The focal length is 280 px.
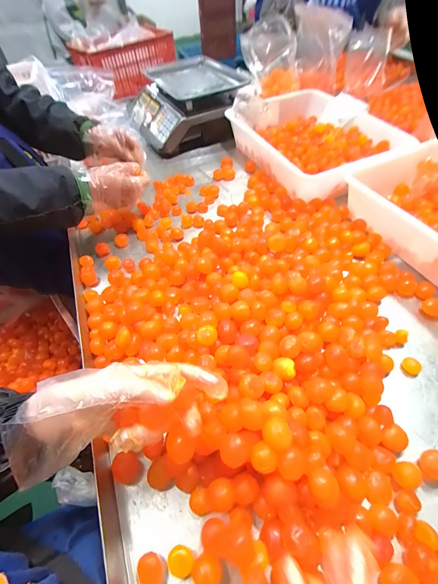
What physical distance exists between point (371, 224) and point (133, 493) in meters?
0.617

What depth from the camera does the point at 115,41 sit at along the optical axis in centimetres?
124.3

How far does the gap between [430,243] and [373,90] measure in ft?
2.644

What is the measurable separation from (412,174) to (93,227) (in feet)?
2.450

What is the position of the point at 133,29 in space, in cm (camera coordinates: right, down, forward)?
(-41.2, -125.9, 132.4)

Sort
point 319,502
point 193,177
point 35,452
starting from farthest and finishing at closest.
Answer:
point 193,177 → point 319,502 → point 35,452

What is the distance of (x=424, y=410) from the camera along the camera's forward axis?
14.98 inches

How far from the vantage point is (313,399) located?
359 millimetres

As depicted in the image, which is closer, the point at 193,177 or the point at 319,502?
the point at 319,502

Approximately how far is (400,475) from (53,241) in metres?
0.751

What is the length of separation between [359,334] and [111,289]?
16.97 inches

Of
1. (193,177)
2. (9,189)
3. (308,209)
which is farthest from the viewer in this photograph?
(193,177)

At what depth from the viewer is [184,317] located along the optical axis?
0.472 m

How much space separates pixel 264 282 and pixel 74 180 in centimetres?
38.9

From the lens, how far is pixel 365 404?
375 millimetres

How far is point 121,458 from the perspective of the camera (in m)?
0.346

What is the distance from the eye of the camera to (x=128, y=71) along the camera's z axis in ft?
4.327

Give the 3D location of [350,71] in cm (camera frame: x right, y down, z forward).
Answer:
(50.0, -84.0, 105.3)

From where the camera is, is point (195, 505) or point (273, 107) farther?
point (273, 107)

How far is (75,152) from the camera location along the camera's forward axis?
27.95 inches

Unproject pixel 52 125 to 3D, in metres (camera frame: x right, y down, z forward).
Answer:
(-0.385, -0.385, 0.639)

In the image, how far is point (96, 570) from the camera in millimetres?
268

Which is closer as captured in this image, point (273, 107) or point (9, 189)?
point (9, 189)
